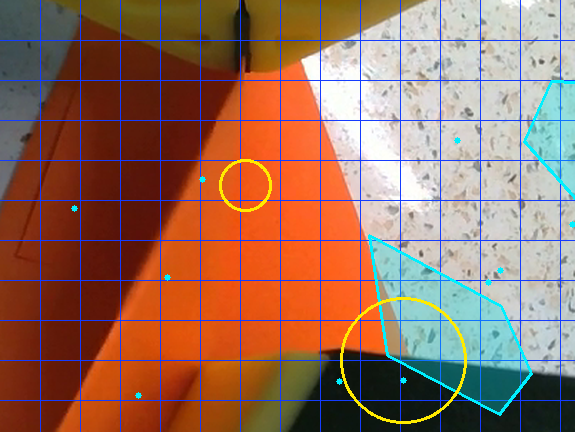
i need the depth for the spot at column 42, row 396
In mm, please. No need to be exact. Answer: 93mm.
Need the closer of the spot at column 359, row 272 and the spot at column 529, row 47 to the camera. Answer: The spot at column 359, row 272.
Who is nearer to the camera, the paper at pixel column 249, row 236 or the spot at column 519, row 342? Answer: The paper at pixel column 249, row 236.
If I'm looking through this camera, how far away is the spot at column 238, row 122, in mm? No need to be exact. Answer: 111mm.
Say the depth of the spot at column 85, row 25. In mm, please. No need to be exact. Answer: 99mm.
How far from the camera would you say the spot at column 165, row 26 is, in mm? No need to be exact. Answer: 74mm.
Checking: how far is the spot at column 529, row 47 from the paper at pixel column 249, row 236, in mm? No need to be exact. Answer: 87mm.
